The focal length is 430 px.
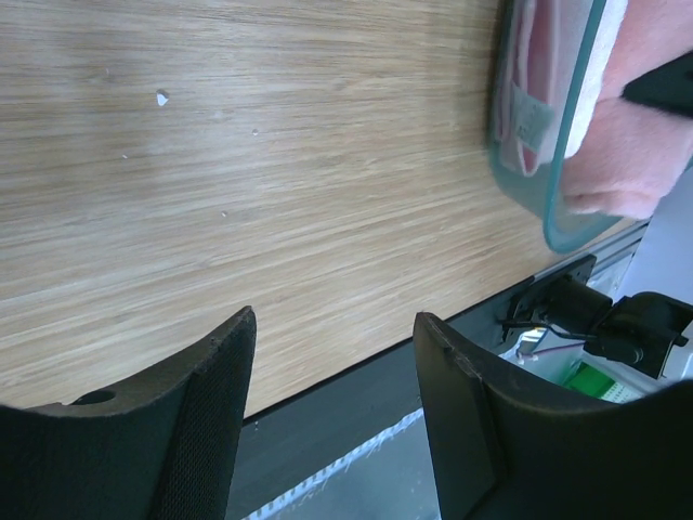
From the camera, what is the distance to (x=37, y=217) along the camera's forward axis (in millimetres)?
163

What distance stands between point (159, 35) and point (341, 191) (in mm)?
125

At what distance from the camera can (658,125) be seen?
0.945 ft

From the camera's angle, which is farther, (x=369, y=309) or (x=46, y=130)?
(x=369, y=309)

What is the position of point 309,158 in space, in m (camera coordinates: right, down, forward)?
(-0.021, -0.056, 0.230)

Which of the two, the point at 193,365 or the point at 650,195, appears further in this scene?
the point at 650,195

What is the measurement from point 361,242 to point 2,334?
0.19 meters

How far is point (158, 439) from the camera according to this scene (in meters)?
0.07

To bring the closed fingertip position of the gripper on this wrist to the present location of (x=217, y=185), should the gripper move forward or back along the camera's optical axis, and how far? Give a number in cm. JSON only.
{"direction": "forward", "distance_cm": 5.4}

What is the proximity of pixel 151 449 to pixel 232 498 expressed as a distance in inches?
11.93

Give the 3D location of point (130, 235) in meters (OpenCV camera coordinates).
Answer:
(-0.097, -0.012, 0.188)

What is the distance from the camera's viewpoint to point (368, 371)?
0.36 m

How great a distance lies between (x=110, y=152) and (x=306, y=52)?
0.10 meters

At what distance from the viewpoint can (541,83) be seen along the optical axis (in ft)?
0.84

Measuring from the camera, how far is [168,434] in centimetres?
7.2

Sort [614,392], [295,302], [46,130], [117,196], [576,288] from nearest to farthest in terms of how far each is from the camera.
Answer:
[46,130]
[117,196]
[295,302]
[576,288]
[614,392]

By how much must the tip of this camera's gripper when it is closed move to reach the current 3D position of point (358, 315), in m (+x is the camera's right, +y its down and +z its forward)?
(0.012, 0.022, 0.175)

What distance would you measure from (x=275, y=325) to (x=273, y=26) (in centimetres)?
16.9

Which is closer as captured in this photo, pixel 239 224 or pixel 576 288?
pixel 239 224

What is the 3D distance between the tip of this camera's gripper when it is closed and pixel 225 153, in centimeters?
10.1

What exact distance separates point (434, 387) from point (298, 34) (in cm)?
16.6

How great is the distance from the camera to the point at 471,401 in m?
0.09

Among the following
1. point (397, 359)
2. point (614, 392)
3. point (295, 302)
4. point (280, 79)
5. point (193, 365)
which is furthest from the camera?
point (614, 392)

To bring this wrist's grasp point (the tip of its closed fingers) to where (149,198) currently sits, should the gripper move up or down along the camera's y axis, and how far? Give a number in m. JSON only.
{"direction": "up", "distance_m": 0.046}

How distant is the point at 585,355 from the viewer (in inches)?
32.74

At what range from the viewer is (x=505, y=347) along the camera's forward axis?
21.32 inches

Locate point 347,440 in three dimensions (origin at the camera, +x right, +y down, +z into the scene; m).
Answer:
(0.000, 0.165, 0.393)
